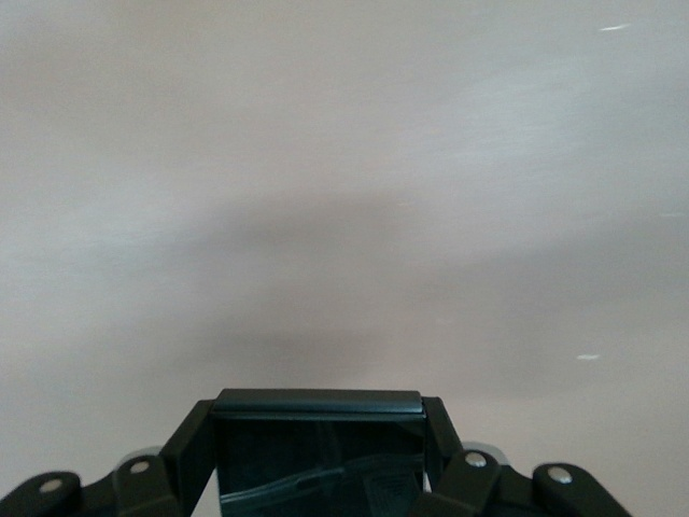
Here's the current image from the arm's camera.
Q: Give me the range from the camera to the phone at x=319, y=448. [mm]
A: It's roughly 134 mm from the lens.
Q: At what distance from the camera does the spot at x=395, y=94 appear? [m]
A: I'd say 0.257 m.
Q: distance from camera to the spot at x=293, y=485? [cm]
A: It's roughly 13.7 cm from the lens.
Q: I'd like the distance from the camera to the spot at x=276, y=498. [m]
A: About 0.138 m from the camera.
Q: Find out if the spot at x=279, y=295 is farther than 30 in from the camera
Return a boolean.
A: False
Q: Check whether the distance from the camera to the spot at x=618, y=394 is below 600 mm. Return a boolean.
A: True
